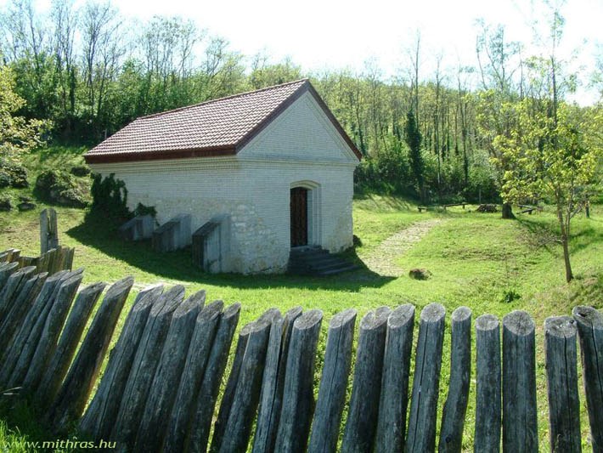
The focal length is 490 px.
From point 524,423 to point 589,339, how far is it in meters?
0.60

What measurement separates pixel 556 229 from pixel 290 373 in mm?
21196

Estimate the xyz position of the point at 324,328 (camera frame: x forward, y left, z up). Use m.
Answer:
(7.09, -0.33, -1.48)

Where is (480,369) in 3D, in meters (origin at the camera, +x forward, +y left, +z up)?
(2.85, -1.04, -0.83)

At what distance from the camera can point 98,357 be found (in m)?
3.85

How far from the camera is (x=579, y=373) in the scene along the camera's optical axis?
678 cm

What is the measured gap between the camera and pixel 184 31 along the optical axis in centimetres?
4234

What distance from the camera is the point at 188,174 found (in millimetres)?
15836

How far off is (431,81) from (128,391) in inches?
2106

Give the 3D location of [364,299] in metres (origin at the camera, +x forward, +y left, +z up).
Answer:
(10.62, -1.38, -1.59)

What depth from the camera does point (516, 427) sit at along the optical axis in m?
2.80

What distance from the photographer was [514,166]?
69.8 feet

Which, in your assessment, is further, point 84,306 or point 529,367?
point 84,306

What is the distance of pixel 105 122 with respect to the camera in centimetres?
3262

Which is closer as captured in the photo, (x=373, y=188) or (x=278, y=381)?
(x=278, y=381)

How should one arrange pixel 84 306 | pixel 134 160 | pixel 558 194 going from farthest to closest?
pixel 134 160 > pixel 558 194 > pixel 84 306

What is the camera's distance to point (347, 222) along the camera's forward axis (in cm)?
1933

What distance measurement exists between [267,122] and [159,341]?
1255cm

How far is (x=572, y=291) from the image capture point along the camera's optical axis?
12.2 m

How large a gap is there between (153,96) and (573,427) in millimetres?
34948

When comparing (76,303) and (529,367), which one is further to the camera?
(76,303)

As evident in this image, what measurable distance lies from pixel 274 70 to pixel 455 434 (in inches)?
1918

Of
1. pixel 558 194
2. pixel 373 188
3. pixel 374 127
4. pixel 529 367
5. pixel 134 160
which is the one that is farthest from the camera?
pixel 374 127
